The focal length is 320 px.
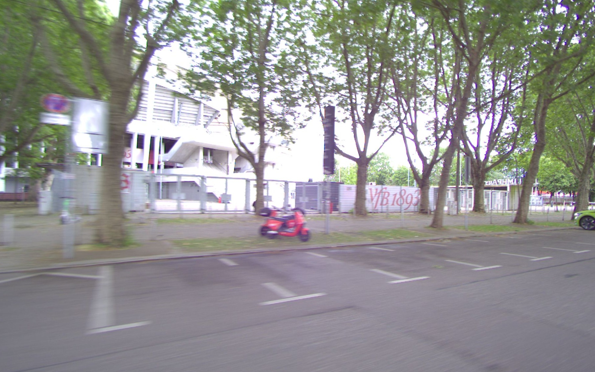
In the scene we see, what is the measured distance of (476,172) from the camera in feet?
96.7

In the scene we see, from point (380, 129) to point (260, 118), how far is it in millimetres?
14171

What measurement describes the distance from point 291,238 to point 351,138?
12.8 meters

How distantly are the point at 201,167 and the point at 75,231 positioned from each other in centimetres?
5421

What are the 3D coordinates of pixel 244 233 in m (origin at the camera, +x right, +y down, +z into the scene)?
(-1.95, 1.69, 11.86)

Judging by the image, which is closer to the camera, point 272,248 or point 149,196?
point 272,248

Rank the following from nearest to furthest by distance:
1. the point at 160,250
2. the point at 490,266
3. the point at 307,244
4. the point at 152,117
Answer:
the point at 490,266 < the point at 160,250 < the point at 307,244 < the point at 152,117

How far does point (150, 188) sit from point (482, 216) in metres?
22.9

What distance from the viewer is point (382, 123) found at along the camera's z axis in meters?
27.6

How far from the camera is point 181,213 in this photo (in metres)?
19.0

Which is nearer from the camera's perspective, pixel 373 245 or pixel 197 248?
pixel 197 248

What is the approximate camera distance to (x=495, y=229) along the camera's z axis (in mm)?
15469

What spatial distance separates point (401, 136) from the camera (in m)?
25.3

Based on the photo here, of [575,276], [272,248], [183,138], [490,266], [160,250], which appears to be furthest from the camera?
[183,138]

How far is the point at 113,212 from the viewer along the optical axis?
8.75m

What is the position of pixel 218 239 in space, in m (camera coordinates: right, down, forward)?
(-2.58, 1.68, 10.56)

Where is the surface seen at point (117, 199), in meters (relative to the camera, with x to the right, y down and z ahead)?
(-4.90, 0.37, 8.91)

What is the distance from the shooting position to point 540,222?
19.1m

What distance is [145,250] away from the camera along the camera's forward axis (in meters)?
8.54

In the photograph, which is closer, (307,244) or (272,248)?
(307,244)

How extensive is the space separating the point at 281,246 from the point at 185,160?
5876cm

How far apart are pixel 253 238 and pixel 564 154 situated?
48781 mm

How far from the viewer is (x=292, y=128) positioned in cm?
2416
